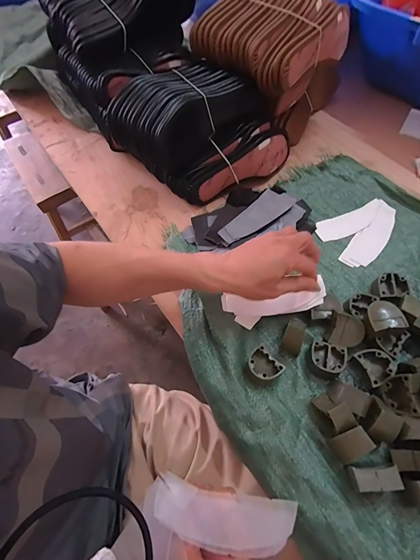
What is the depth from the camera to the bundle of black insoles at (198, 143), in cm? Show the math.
Opposite edges: (137, 76), (215, 197)
Real size parallel to the image plane: about 26.4 cm
Size in the image = sqrt((215 - 137)^2 + (197 - 76)^2) = 144 px
Focal length: about 300 px
Distance = focal length * real size / size in the image = 300 * 26.4 / 144 = 55.0 cm
